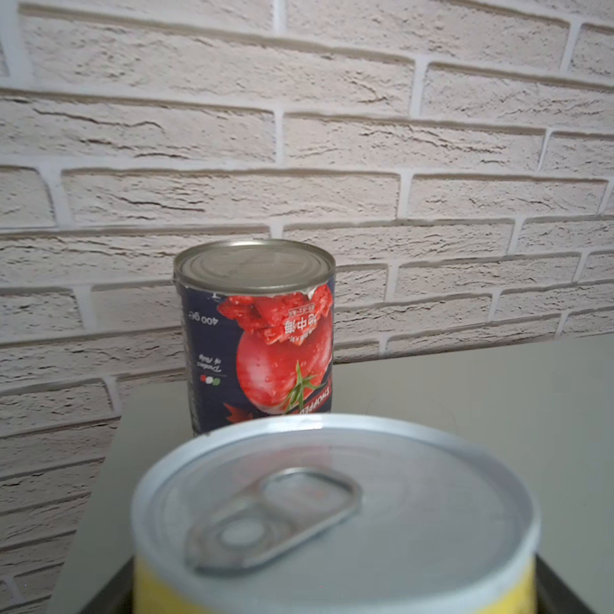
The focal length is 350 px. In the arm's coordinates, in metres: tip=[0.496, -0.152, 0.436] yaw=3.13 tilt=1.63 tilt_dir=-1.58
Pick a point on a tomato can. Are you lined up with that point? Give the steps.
Tomato can: pixel (257, 329)
Spot straight below the gripper: below the picture
Error right in the picture ≈ -0.029 m
Error up in the picture ≈ 0.058 m
Picture right, in the arm's axes = (cos(yaw), sin(yaw)) = (cos(3.13), sin(3.13)) = (-1.000, 0.012)
Picture up, in the arm's axes = (-sin(yaw), cos(yaw)) = (-0.012, -1.000)
Move = error right * picture right + error up * picture up = -0.029 * (-1.000, 0.012) + 0.058 * (-0.012, -1.000) = (0.028, -0.058) m
Goal = tip + move = (0.496, -0.152) + (0.028, -0.058) = (0.524, -0.210) m
Length of the move = sqrt(0.028^2 + (-0.058)^2) = 0.064 m
Lined up (within 0.02 m)? 0.064 >= 0.02, so no
